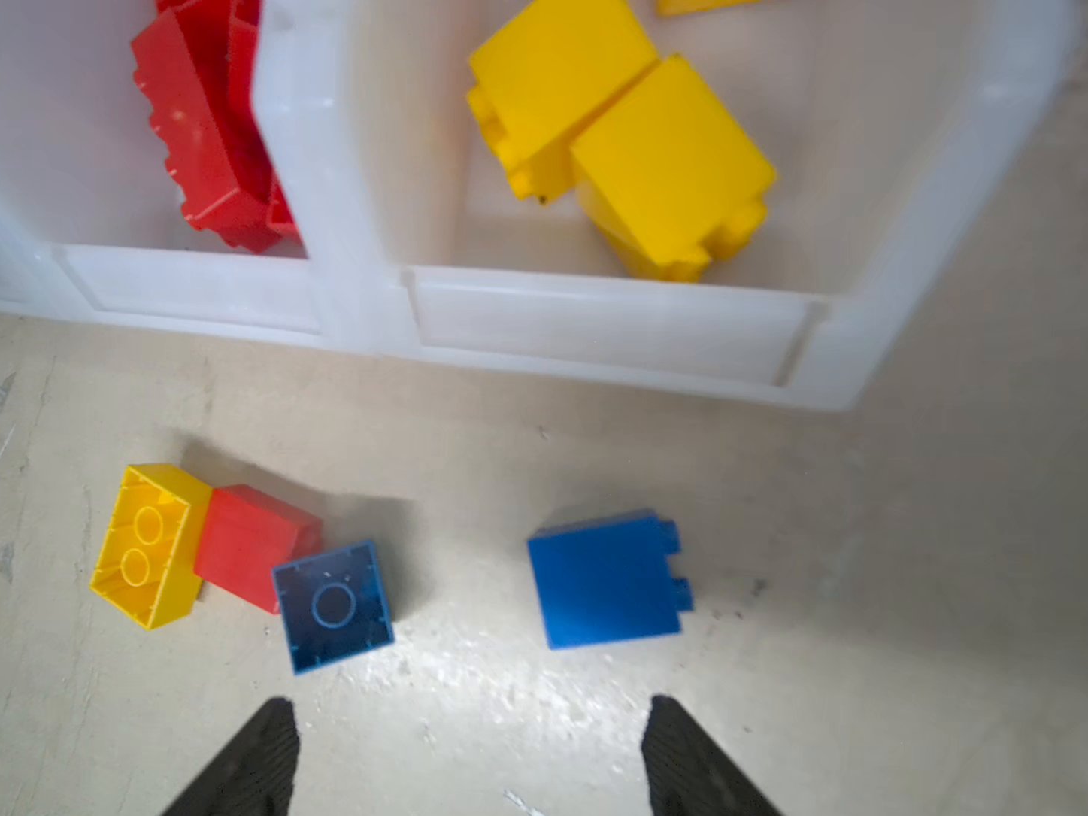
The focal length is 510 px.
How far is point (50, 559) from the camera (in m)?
0.230
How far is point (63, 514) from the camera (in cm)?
22.7
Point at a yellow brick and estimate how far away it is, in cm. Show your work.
Pixel: (671, 171)
Edges: (611, 106), (730, 256)
Size in pixels = √((730 − 611)² + (256 − 106)²) = 191 px
Actual size ≈ 4.7 cm
Depth = focal length × actual size / size in pixels = 510 × 4.7 / 191 = 12.5 cm
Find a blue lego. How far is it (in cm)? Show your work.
Pixel: (611, 596)
Edges: (539, 595), (669, 569)
Size in pixels = √((669 − 539)² + (595 − 569)²) = 133 px
Actual size ≈ 3.8 cm
Depth = focal length × actual size / size in pixels = 510 × 3.8 / 133 = 14.6 cm
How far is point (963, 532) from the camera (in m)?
0.137
